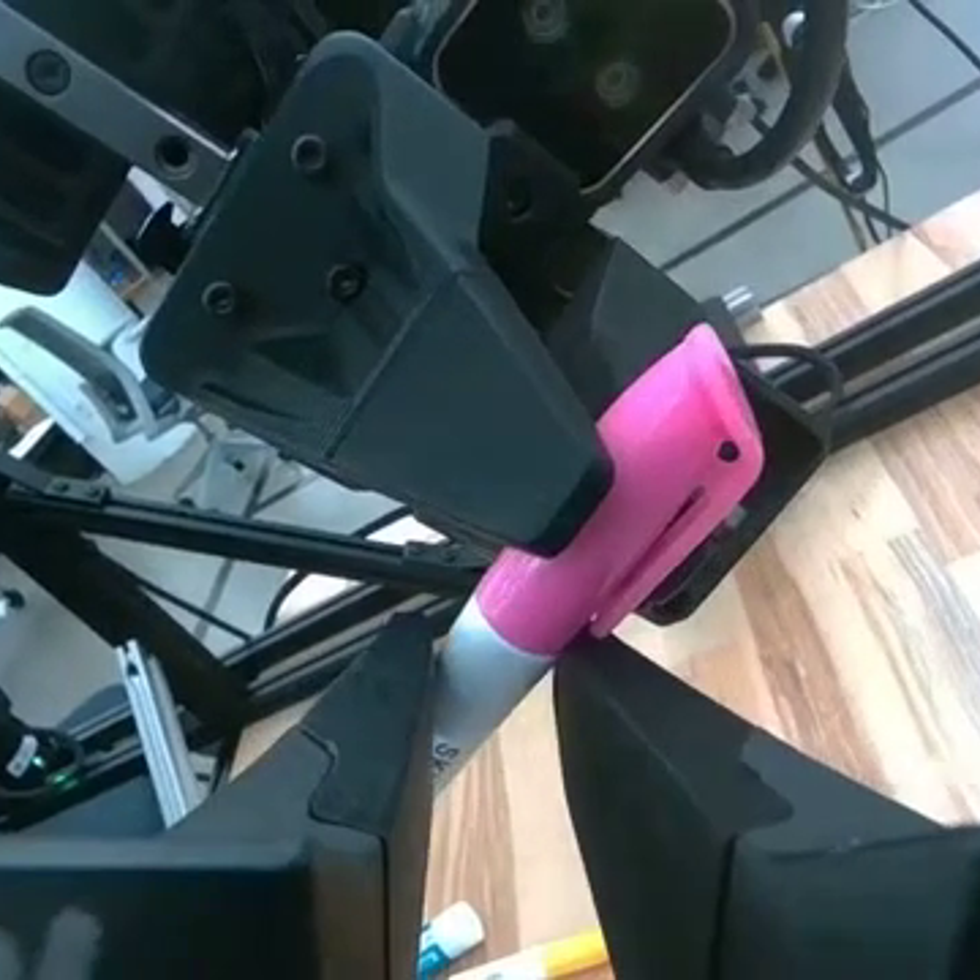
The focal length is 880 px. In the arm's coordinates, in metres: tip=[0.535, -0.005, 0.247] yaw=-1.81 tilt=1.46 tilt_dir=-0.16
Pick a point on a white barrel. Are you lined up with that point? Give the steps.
White barrel: pixel (472, 679)
Spot straight below the gripper: (493, 644)
Gap right in the image ≈ -0.002 m
Gap up in the image ≈ -0.009 m
Image right, in the arm's axes = (cos(yaw), sin(yaw)) = (cos(-1.81), sin(-1.81)) = (-0.237, -0.972)
Image up, in the arm's axes = (-sin(yaw), cos(yaw)) = (0.972, -0.237)
Move = gap right × image right + gap up × image up = -0.002 × (-0.237, -0.972) + (-0.009) × (0.972, -0.237) = (-0.008, 0.004) m
New position = tip + move = (0.535, -0.005) + (-0.008, 0.004) = (0.527, -0.001) m
Distance to move = √((-0.008)² + 0.004²) = 0.009 m
Lined up (within 0.02 m)? 0.009 < 0.02, so yes
